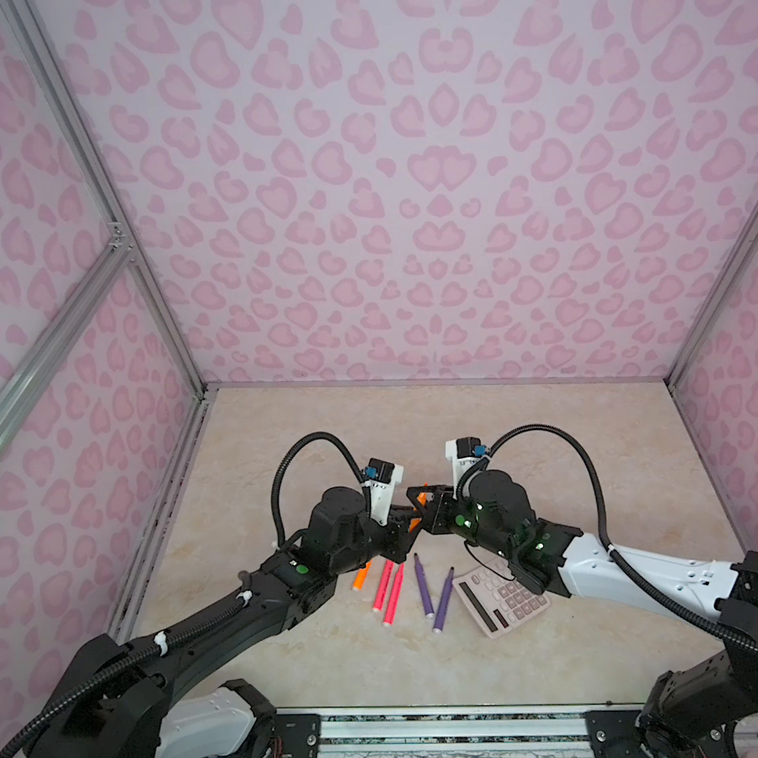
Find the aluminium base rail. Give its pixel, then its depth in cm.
(613, 733), 75.4 cm
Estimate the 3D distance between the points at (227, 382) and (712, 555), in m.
1.145
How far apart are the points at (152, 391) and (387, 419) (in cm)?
51.7
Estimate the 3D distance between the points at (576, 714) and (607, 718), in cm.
4.6
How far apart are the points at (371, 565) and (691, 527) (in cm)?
63.1
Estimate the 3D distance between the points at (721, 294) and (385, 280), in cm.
70.7
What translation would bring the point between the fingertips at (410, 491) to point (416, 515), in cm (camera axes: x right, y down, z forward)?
0.9, 3.3, -3.5
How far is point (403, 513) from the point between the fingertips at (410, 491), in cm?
7.7
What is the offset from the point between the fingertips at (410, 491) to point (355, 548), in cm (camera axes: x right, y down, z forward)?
-7.4, 5.8, -14.4
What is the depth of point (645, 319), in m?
1.129
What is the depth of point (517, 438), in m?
0.727
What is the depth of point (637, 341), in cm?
118.7
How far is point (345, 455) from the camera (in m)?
0.693
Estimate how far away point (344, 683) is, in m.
0.807
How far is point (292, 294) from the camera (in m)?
1.077
